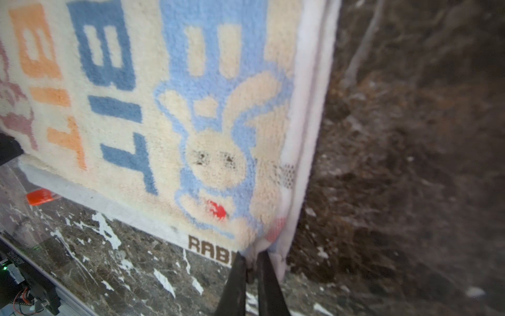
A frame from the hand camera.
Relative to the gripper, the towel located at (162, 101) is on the left.
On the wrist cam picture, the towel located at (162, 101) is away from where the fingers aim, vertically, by 7.3 cm up.
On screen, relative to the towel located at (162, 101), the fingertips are lower.
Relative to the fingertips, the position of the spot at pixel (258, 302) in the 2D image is lower.
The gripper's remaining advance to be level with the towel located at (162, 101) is 2.3 cm.
